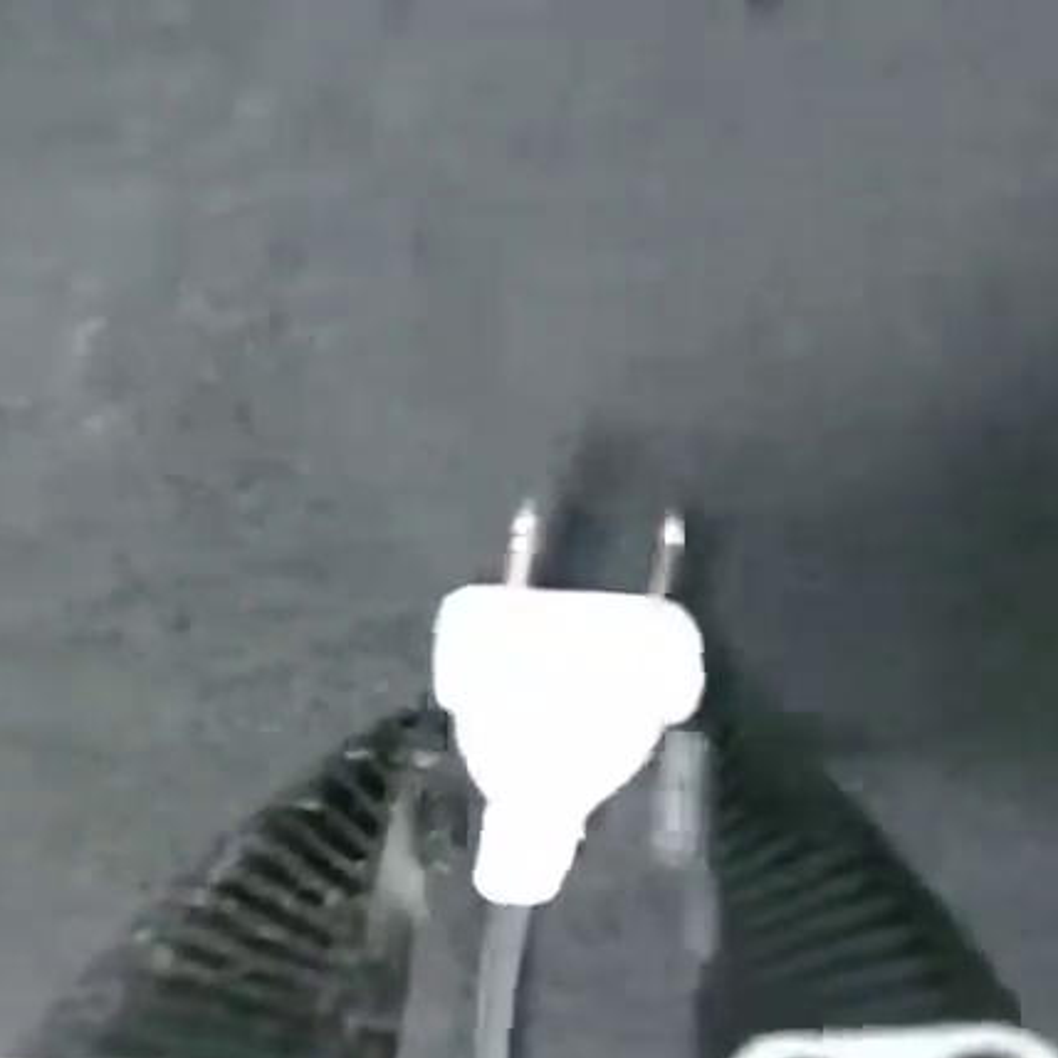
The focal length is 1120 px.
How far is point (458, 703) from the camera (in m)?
0.11
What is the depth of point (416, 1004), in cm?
14.1
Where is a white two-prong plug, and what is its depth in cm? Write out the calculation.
Position in the image: (562, 685)
Edge pixels: (441, 704), (698, 704)
Span in pixels = 698 - 441 = 257 px
Real span ~ 2.5 cm
Distance = focal length * real span / span in pixels = 1120 * 2.5 / 257 = 10.9 cm
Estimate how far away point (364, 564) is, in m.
0.11
